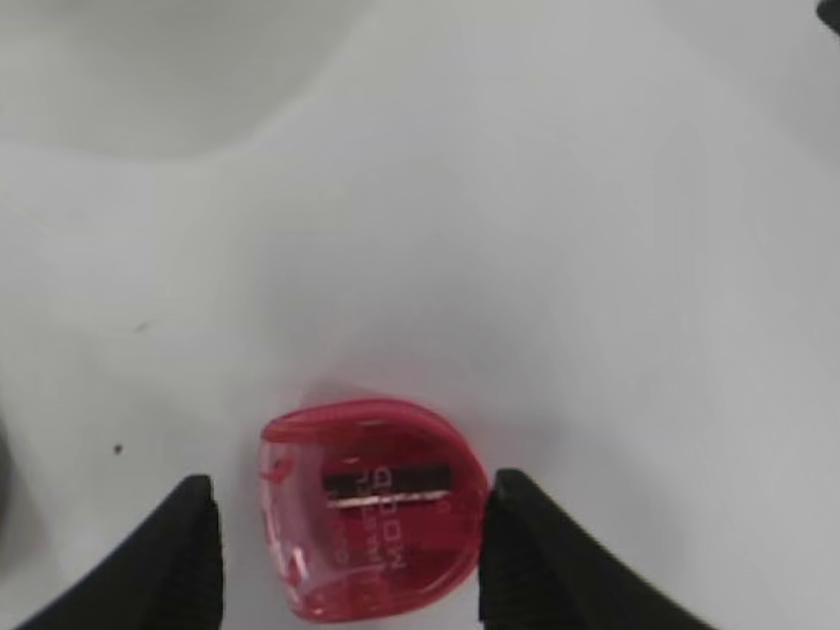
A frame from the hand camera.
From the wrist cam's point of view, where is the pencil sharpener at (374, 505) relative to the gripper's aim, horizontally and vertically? 0.005 m right, 0.005 m down.
